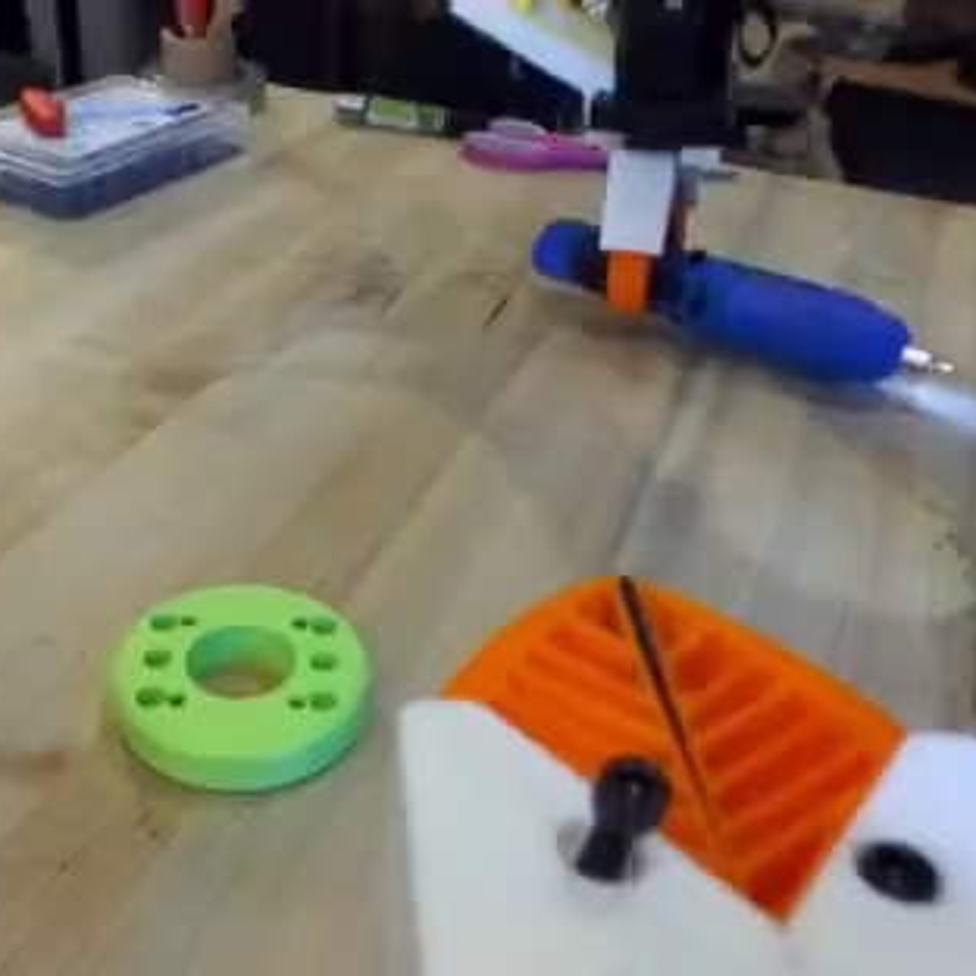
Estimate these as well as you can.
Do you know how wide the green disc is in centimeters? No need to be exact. 8 cm.
